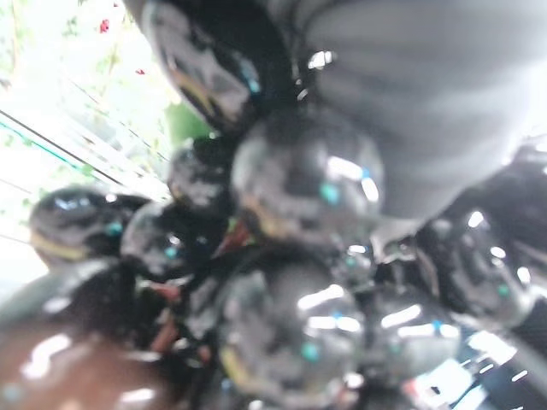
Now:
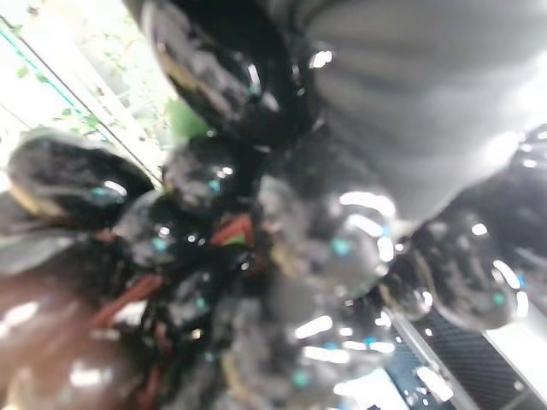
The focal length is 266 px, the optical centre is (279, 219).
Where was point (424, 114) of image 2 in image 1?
moved
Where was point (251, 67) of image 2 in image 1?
moved
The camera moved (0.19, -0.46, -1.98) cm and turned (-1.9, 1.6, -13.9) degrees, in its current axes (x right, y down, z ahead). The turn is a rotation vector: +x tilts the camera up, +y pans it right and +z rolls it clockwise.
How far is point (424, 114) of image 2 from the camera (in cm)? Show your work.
In image 1: it moved, so can't triangulate
Estimated depth ≈ 5.2 cm
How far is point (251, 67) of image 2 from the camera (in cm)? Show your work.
In image 1: it moved, so can't triangulate
Estimated depth ≈ 5.7 cm
